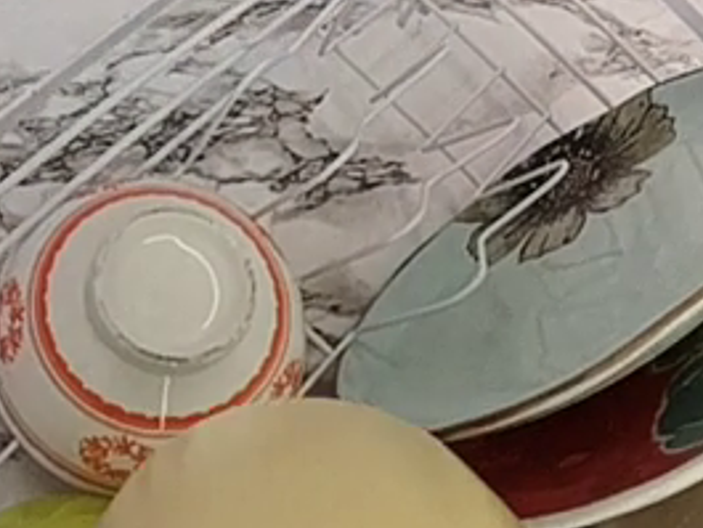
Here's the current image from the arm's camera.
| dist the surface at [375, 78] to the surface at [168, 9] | 102 mm |
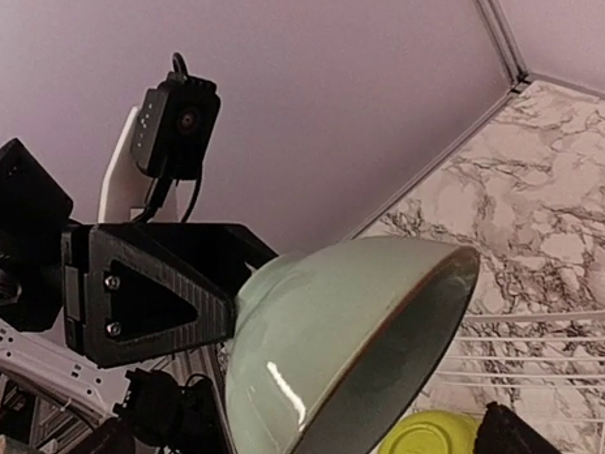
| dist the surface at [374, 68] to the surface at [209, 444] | 587 mm |
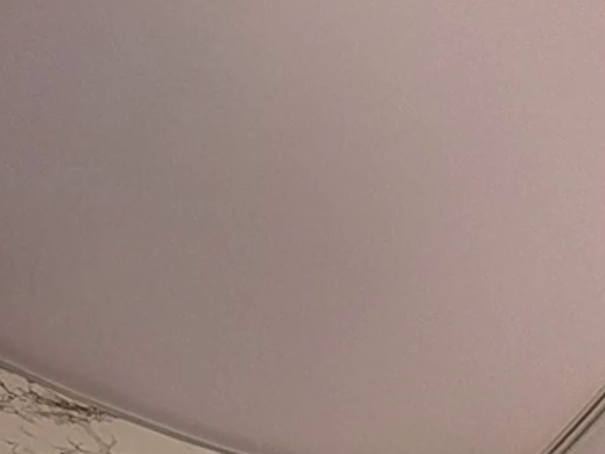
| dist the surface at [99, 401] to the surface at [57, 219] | 266 mm |
